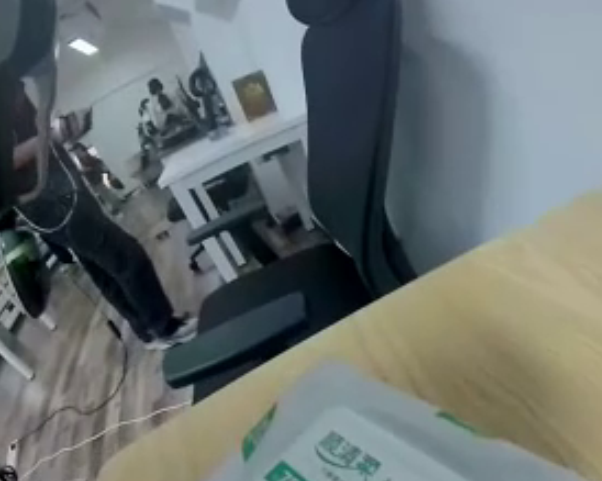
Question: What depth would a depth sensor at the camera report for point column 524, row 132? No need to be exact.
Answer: Relative to the camera, point column 524, row 132 sits at a depth of 418 mm.

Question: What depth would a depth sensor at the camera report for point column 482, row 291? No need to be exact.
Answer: Relative to the camera, point column 482, row 291 sits at a depth of 239 mm.

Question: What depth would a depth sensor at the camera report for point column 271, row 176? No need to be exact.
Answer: Relative to the camera, point column 271, row 176 sits at a depth of 2516 mm.

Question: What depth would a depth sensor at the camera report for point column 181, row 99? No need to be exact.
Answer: Relative to the camera, point column 181, row 99 sits at a depth of 3945 mm.

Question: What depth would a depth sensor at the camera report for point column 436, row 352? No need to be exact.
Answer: Relative to the camera, point column 436, row 352 sits at a depth of 206 mm.

